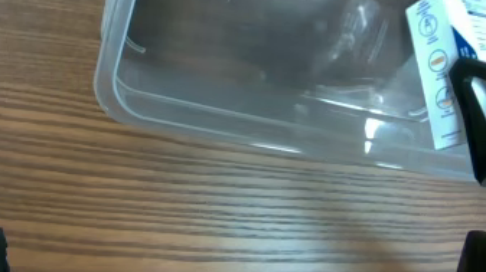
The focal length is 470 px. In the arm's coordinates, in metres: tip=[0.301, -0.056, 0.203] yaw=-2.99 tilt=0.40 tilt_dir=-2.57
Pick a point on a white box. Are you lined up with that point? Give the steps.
White box: at (463, 25)
Spot straight below the gripper: (109, 46)
Offset right in the image ≈ 0.222 m
Offset up in the image ≈ 0.012 m
Image right, in the arm's axes = (cos(yaw), sin(yaw)) = (cos(-2.99), sin(-2.99)) = (-0.989, -0.151)
Image up, in the arm's axes = (-sin(yaw), cos(yaw)) = (0.151, -0.989)
Move = offset right · image right + offset up · image up = 0.222 · (-0.989, -0.151) + 0.012 · (0.151, -0.989) = (-0.218, -0.045) m
Target = tip + move = (0.301, -0.056) + (-0.218, -0.045) = (0.083, -0.101) m
Length of the move = √((-0.218)² + (-0.045)²) = 0.223 m
Lined up (within 0.02 m)? 0.223 ≥ 0.02, so no
